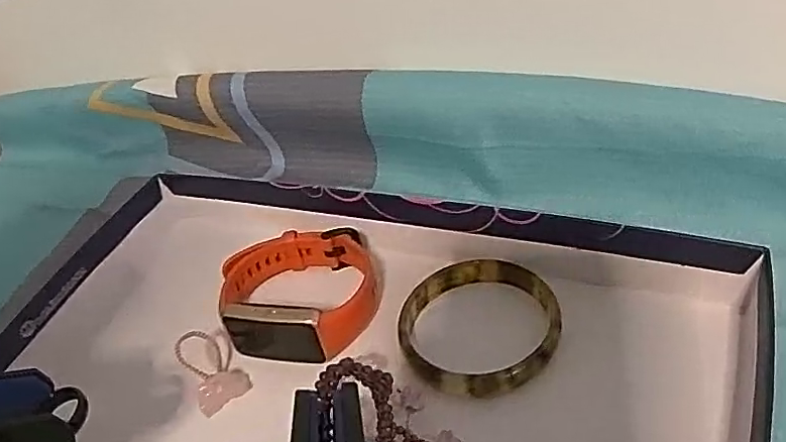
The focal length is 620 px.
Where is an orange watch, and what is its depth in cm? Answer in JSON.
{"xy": [285, 333], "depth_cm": 23.4}
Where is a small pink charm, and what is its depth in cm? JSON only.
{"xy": [223, 383], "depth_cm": 24.4}
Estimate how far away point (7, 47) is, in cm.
49.8
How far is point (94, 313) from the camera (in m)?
0.293
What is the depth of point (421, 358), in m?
0.216
